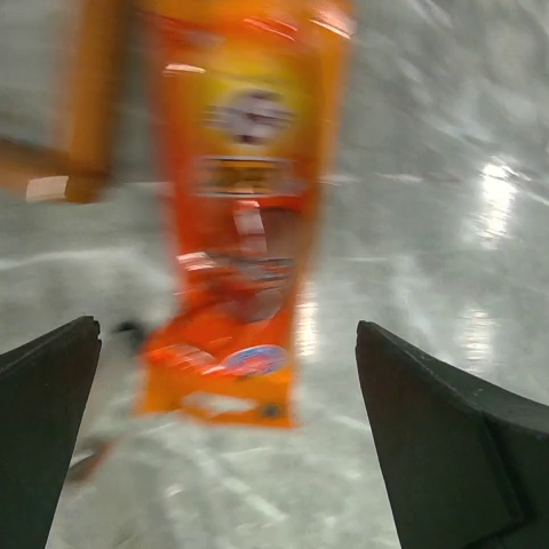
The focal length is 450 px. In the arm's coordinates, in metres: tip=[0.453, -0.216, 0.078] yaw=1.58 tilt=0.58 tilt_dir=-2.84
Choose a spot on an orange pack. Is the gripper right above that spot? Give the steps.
Orange pack: pixel (249, 69)
Where the gripper would land: (248, 290)
Error right in the image ≈ 0.000 m
Error up in the image ≈ 0.084 m
Image right, in the arm's axes = (cos(yaw), sin(yaw)) = (cos(1.58), sin(1.58)) = (-0.009, 1.000)
Image up, in the arm's axes = (-sin(yaw), cos(yaw)) = (-1.000, -0.009)
Move = error right × image right + error up × image up = 0.000 × (-0.009, 1.000) + 0.084 × (-1.000, -0.009) = (-0.084, -0.001) m
New position = tip + move = (0.453, -0.216) + (-0.084, -0.001) = (0.369, -0.217) m
Length of the move = √((-0.084)² + (-0.001)²) = 0.084 m
Lined up (within 0.02 m)? 0.084 ≥ 0.02, so no
